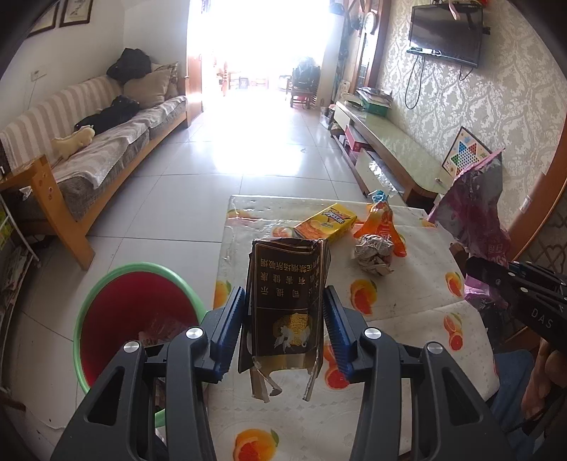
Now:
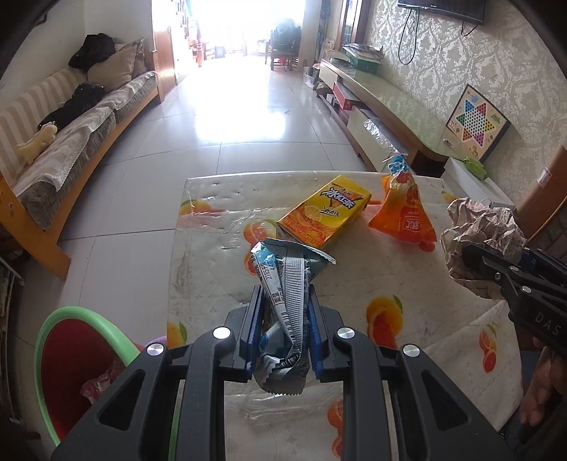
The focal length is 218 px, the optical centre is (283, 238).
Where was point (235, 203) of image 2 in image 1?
[267, 214]
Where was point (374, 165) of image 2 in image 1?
hidden
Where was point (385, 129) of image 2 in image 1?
[387, 170]
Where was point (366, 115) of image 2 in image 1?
[371, 156]
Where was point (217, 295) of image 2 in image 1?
hidden
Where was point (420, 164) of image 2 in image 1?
[414, 200]
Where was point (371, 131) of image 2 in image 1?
[374, 172]
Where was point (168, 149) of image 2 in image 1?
[195, 172]
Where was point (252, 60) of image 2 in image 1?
[273, 95]
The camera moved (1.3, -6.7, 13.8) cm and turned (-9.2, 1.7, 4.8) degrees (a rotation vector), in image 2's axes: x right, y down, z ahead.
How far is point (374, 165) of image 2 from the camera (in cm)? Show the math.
Match in image 1: hidden, so can't triangulate
Depth ≈ 98.4 cm
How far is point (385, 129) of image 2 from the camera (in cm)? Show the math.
Match in image 1: (387, 170)
Lens distortion: too large to triangulate
Depth ≈ 85.3 cm
